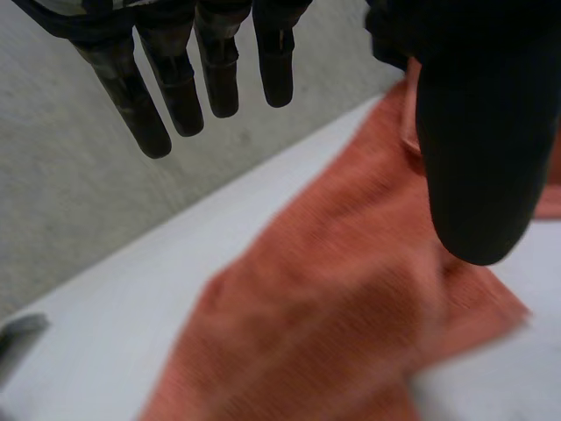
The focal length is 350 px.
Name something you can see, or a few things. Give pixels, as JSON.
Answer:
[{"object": "orange towel", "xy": [342, 324]}]

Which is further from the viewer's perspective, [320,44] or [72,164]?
[320,44]

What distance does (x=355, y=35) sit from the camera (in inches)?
35.41

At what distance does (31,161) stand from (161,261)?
313 millimetres

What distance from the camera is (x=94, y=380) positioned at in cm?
30.0

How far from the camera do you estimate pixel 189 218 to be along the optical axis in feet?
2.10

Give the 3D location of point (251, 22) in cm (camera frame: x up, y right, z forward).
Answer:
(42.0, -6.6, 75.1)

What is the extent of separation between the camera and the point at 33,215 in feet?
1.95

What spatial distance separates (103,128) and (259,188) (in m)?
0.31

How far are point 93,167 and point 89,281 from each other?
211mm

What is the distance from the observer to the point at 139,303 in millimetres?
399

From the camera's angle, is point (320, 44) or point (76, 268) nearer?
point (76, 268)

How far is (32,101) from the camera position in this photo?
57.5 cm

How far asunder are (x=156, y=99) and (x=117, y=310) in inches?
16.88

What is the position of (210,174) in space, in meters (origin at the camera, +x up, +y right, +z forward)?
(0.084, -0.153, 0.747)

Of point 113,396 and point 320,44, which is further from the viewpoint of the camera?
point 320,44

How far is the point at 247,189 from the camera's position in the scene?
2.140ft

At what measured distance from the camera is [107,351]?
333 millimetres
